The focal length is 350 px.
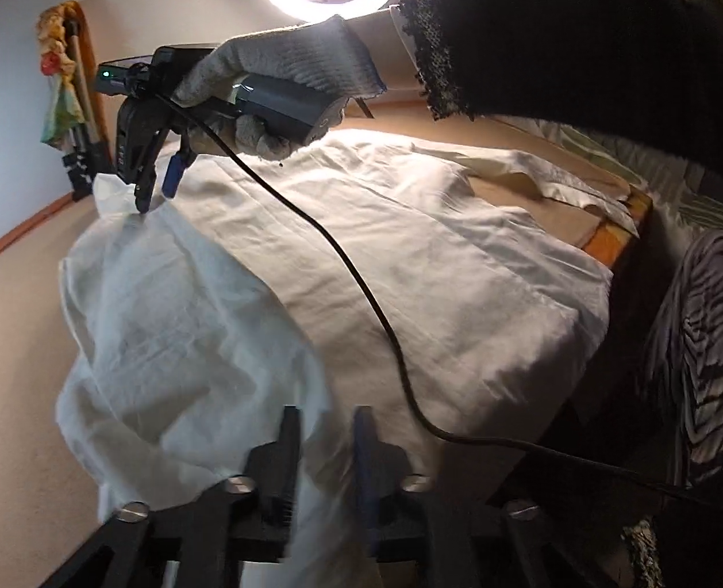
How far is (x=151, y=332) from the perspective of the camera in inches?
7.33

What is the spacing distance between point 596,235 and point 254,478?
0.45 m

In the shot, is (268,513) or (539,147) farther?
(539,147)

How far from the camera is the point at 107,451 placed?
134mm

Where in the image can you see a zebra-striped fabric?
(707, 358)

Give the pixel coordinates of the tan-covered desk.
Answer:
(0, 346)

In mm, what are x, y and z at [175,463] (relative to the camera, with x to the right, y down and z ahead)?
(-90, 83, 142)

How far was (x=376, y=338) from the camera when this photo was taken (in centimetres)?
22.1

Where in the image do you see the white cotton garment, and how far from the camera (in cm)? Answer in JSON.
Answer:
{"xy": [391, 265], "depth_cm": 27.3}

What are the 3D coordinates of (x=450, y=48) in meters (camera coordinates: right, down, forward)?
(0.051, -0.132, 0.154)

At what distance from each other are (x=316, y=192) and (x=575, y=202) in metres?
0.35

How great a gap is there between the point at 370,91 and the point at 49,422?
12.25 inches

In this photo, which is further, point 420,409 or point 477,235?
point 477,235

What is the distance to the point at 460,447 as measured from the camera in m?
0.17

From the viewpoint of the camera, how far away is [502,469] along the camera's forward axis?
184mm

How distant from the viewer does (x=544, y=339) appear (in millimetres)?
230

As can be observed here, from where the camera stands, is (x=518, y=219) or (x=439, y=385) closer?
(x=439, y=385)

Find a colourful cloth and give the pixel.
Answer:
(61, 87)

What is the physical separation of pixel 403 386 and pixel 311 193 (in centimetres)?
23.5

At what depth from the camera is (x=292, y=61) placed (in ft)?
0.60

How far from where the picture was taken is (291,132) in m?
0.21
